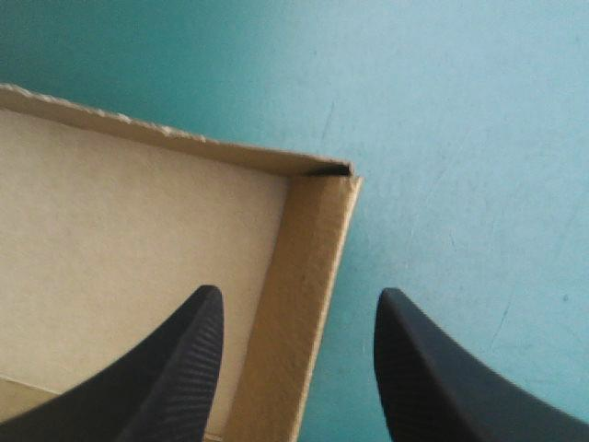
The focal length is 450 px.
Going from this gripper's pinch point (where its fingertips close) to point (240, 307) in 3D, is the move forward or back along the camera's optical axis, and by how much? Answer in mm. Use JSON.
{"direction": "forward", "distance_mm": 158}

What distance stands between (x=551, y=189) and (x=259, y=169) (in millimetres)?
184

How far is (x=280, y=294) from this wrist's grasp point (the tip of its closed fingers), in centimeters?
13.3

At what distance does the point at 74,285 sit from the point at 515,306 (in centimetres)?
26.9

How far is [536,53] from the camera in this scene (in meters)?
0.30

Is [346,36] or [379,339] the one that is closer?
[379,339]

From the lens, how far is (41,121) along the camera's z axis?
27.9 centimetres

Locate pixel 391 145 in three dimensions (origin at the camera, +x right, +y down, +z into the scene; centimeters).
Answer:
(6.3, -3.5, 29.4)

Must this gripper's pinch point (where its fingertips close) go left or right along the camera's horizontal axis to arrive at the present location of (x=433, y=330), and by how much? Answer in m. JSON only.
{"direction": "right", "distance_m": 0.028}

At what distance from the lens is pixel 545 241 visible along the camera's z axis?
0.28m

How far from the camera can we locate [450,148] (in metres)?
0.29

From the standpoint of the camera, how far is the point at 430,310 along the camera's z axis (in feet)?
0.94

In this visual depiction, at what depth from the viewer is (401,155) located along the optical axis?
293 millimetres

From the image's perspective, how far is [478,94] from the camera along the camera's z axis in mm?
295

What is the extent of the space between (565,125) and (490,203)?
0.226 feet

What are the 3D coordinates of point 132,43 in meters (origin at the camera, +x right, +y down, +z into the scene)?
(-0.107, -0.104, 0.305)

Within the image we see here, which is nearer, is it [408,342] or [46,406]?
[46,406]

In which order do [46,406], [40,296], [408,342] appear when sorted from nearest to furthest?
[46,406]
[408,342]
[40,296]

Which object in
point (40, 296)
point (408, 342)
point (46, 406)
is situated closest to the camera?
point (46, 406)

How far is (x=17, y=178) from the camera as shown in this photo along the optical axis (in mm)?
277

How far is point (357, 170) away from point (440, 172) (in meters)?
0.05

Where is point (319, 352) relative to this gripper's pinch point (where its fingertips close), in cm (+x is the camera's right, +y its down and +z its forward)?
(1.5, 6.4, 16.5)

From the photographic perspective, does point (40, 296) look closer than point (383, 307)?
No

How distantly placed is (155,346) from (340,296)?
21.3 cm

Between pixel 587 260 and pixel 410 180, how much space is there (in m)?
0.12

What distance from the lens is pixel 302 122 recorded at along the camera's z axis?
0.973 feet

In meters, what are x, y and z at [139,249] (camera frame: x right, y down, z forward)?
(-0.094, 0.030, 0.278)
